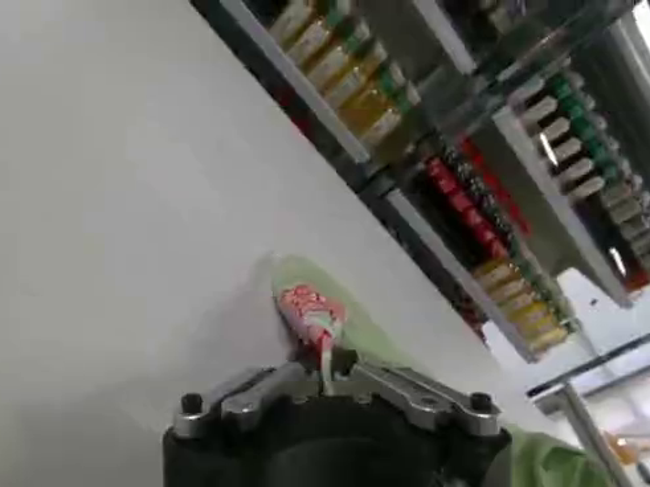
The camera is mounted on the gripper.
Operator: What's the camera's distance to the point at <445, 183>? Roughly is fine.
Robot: around 130 centimetres
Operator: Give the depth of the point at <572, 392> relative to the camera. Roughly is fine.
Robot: around 140 centimetres
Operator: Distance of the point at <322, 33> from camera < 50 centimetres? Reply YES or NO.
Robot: NO
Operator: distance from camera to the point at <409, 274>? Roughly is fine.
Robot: around 55 centimetres
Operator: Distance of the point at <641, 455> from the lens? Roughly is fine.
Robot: around 132 centimetres
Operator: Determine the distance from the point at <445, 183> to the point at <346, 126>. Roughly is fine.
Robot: around 34 centimetres
